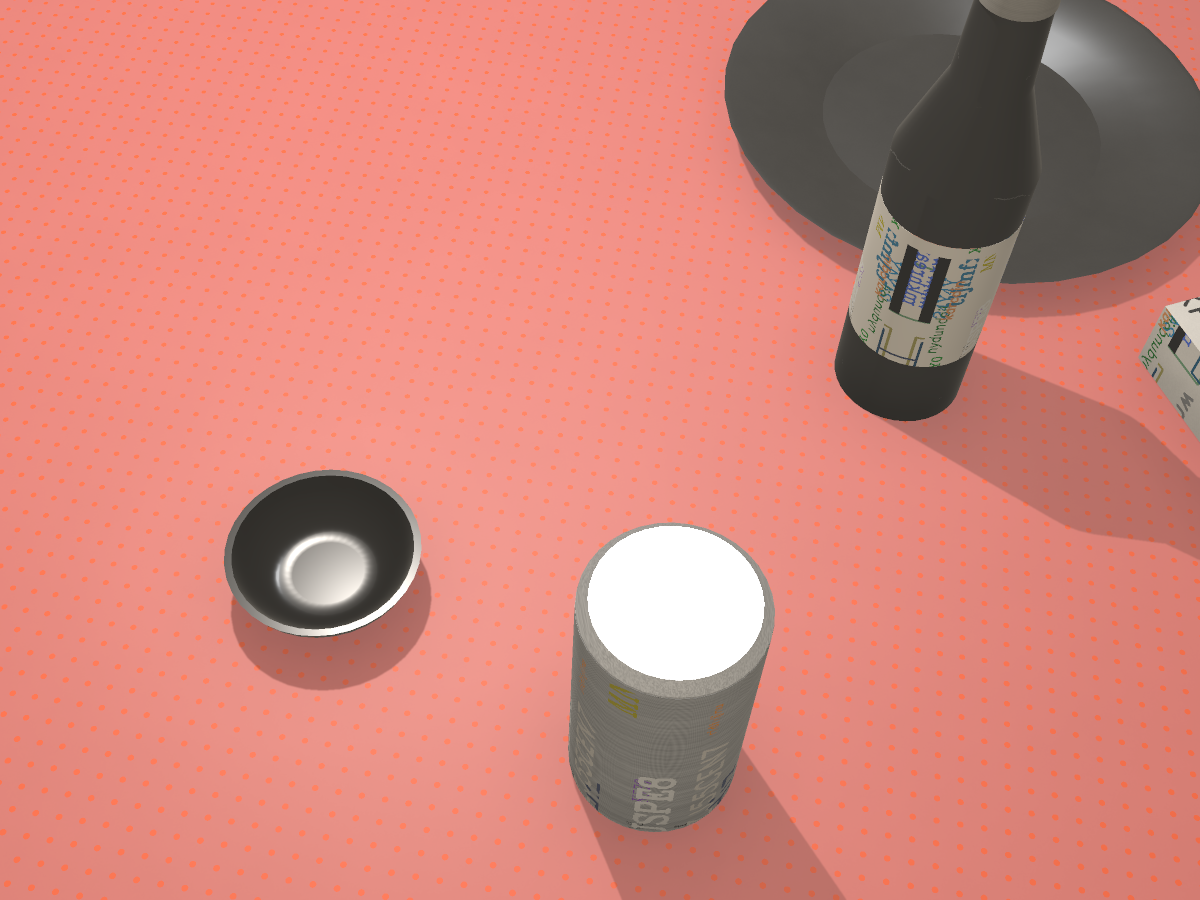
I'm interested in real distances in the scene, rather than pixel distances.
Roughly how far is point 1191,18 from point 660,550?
0.575 m

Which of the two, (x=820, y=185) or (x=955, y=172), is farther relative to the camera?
(x=820, y=185)

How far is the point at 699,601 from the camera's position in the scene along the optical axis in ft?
1.571

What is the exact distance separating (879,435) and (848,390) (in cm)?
2.7

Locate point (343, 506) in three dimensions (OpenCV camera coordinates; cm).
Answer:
(-11.0, 2.4, 62.9)

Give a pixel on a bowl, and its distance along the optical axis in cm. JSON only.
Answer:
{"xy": [322, 553], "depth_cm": 62.2}

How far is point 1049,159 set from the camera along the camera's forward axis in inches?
30.77

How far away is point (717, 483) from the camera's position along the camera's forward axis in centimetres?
65.5

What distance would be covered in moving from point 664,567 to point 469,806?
144 millimetres

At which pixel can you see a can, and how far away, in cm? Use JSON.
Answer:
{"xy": [665, 672], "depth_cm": 46.3}

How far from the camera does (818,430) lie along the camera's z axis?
0.675 m

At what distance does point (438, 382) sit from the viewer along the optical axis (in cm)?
68.3

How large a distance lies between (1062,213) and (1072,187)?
0.023 m

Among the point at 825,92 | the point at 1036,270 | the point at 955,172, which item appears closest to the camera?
the point at 955,172

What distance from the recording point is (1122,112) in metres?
0.799

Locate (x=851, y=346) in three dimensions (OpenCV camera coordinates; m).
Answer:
(0.115, -0.047, 0.667)

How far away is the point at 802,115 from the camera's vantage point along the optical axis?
789 millimetres

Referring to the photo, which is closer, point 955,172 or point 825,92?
point 955,172

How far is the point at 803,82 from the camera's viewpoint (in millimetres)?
805
